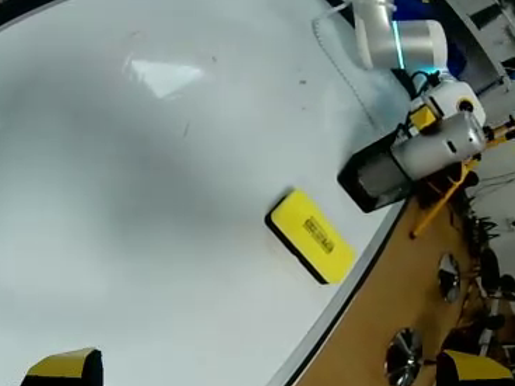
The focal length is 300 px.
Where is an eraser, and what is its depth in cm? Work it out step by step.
Location: (312, 237)
Opposite edges: (279, 201), (347, 275)
Size in pixels = √((347 - 279)² + (275 - 201)²) = 100 px
Physical size ≈ 11.5 cm
Distance = focal length · physical size / size in pixels = 300 · 11.5 / 100 = 34.5 cm
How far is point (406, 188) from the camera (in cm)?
33.3
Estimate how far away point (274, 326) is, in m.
0.300
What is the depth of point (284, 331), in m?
0.304
